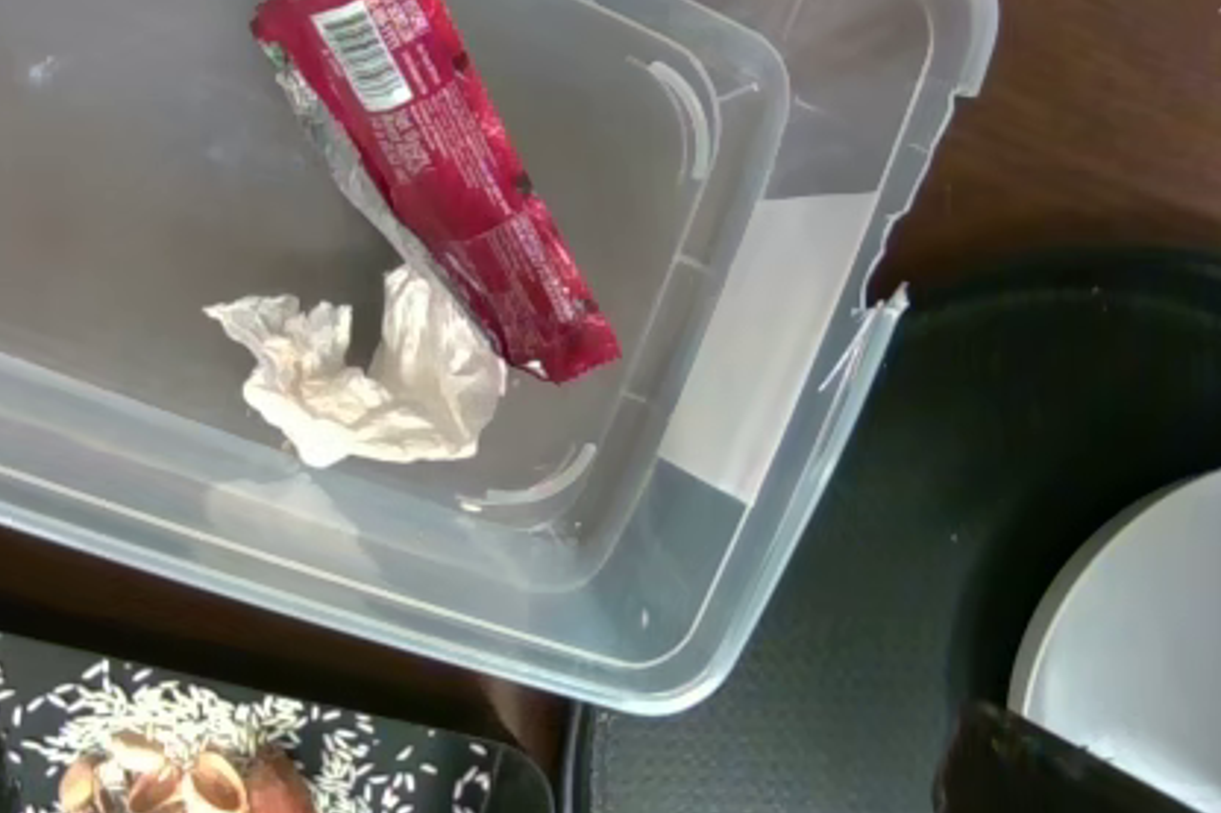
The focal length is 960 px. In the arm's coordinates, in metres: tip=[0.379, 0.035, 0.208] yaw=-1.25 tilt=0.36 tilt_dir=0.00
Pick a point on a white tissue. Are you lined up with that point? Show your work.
White tissue: at (400, 415)
Spot straight below the gripper: (405, 462)
Gap right in the image: about -0.001 m
Gap up in the image: about 0.014 m
Image right, in the arm's axes = (cos(yaw), sin(yaw)) = (cos(-1.25), sin(-1.25)) = (0.315, -0.949)
Image up, in the arm's axes = (-sin(yaw), cos(yaw)) = (0.949, 0.315)
Move = gap right * image right + gap up * image up = -0.001 * (0.315, -0.949) + 0.014 * (0.949, 0.315) = (0.013, 0.005) m
Target = tip + move = (0.379, 0.035) + (0.013, 0.005) = (0.392, 0.040) m
Distance to move = sqrt(0.013^2 + 0.005^2) = 0.014 m
Lined up (within 0.02 m)? 0.014 < 0.02, so yes
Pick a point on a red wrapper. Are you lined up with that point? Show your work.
Red wrapper: at (359, 36)
Spot straight below the gripper: (405, 462)
Gap right in the image: about -0.011 m
Gap up in the image: about 0.121 m
Image right, in the arm's axes = (cos(yaw), sin(yaw)) = (cos(-1.25), sin(-1.25)) = (0.315, -0.949)
Image up, in the arm's axes = (-sin(yaw), cos(yaw)) = (0.949, 0.315)
Move = gap right * image right + gap up * image up = -0.011 * (0.315, -0.949) + 0.121 * (0.949, 0.315) = (0.111, 0.049) m
Target = tip + move = (0.379, 0.035) + (0.111, 0.049) = (0.490, 0.084) m
Distance to move = sqrt(0.111^2 + 0.049^2) = 0.121 m
Lined up (within 0.02 m)? 0.121 >= 0.02, so no
